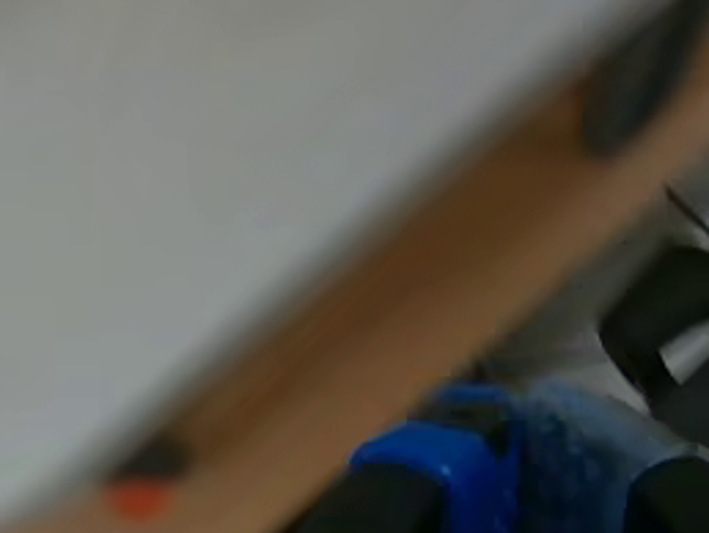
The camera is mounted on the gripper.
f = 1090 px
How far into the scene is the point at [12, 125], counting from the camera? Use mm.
259mm

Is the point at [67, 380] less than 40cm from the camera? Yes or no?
yes

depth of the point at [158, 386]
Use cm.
24.8cm

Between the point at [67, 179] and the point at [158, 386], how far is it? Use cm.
5.1cm

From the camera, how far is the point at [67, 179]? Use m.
0.254m

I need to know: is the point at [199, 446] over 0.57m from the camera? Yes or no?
no

